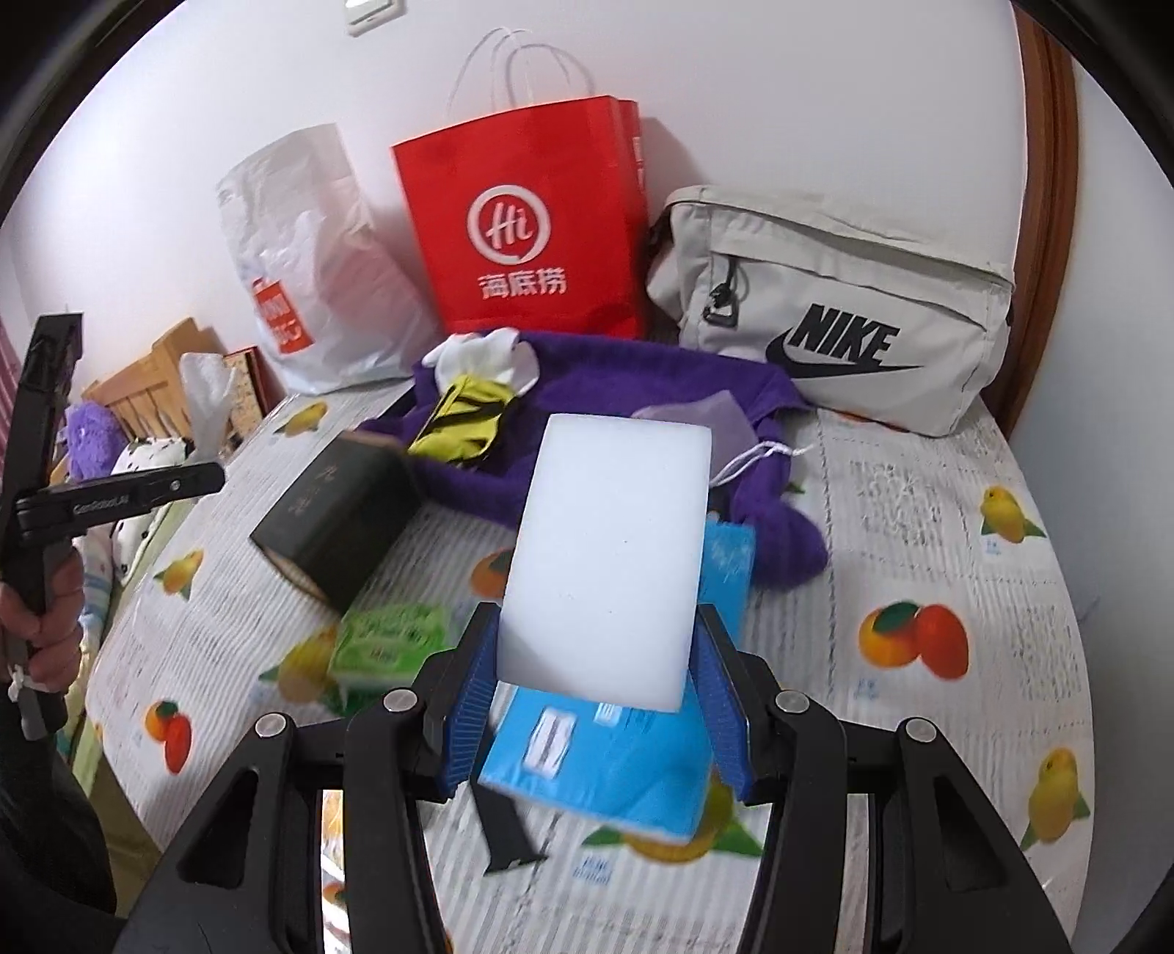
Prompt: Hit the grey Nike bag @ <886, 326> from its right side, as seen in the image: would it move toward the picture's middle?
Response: yes

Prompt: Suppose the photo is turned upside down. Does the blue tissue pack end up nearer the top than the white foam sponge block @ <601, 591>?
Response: yes

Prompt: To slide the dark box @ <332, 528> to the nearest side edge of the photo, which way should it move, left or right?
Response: left

